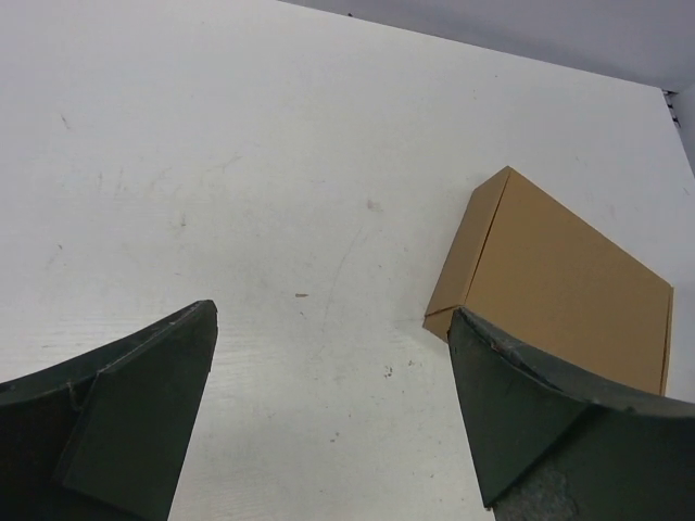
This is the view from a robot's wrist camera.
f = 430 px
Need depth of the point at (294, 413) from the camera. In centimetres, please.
37 centimetres
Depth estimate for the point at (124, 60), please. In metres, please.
0.40 metres
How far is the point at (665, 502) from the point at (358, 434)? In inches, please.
14 inches
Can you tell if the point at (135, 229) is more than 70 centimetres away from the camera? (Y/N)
N
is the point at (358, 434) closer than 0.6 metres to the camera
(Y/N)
Y
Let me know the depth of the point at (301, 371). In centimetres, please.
38 centimetres
